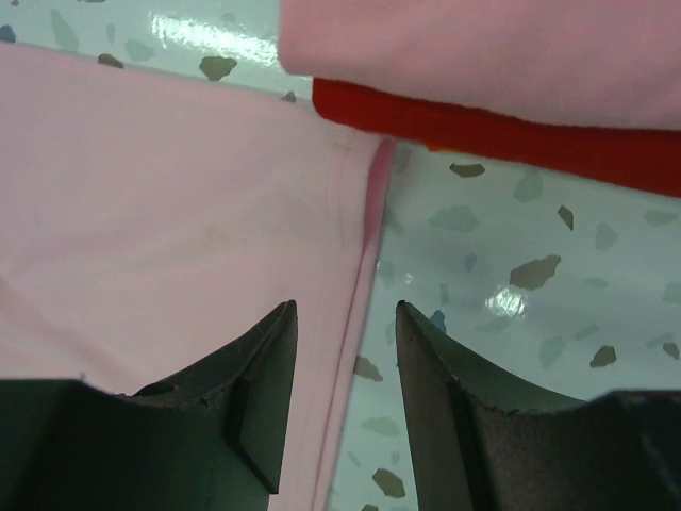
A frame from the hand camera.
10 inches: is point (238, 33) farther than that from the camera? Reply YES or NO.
NO
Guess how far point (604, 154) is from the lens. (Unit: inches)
4.6 inches
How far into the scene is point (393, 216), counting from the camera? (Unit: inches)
7.6 inches
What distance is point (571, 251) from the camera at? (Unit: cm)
17.5 centimeters
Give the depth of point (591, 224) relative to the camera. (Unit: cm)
17.0 centimeters
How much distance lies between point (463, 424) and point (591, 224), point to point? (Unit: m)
0.141 meters
